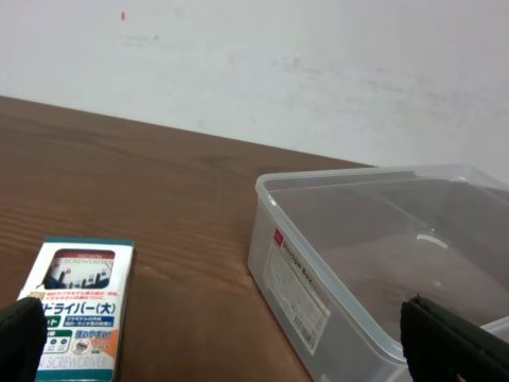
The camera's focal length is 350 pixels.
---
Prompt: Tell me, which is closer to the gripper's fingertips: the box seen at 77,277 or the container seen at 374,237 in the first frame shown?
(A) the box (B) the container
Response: A

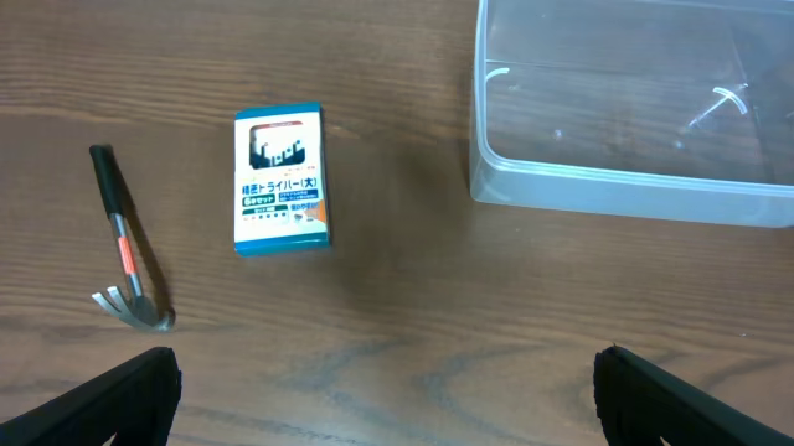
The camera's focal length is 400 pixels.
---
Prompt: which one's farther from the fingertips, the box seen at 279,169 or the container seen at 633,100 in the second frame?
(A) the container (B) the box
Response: A

